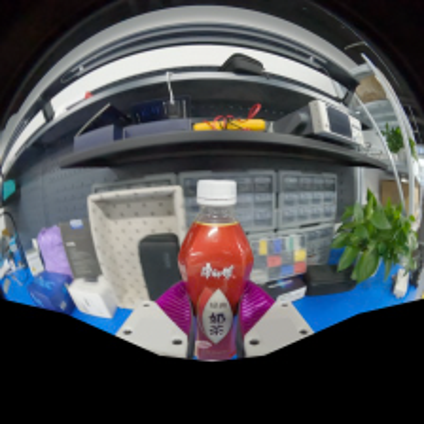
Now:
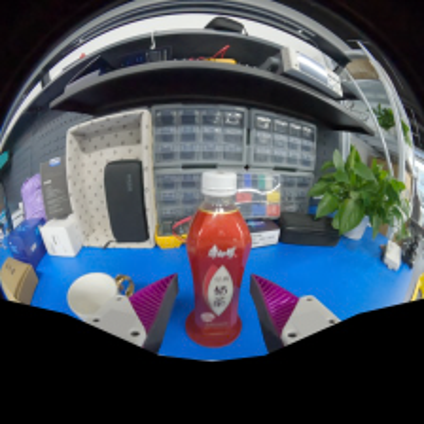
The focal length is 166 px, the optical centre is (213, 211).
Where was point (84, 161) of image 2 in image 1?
[110, 228]
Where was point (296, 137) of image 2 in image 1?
[319, 191]
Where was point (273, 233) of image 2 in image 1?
[300, 290]
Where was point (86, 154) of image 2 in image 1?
[111, 220]
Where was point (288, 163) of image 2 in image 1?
[312, 219]
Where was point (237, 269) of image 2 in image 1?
moved
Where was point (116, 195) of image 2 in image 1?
[154, 271]
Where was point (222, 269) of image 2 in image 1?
moved
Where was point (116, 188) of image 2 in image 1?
[153, 264]
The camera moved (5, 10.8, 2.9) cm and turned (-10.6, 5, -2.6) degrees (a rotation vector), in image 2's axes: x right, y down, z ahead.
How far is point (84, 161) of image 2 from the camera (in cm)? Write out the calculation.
Same point in image 1: (110, 228)
Lens distortion: too large to triangulate
Estimated depth ≈ 36.6 cm
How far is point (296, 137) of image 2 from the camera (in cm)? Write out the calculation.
Same point in image 1: (319, 191)
Lens distortion: too large to triangulate
Estimated depth ≈ 47.3 cm
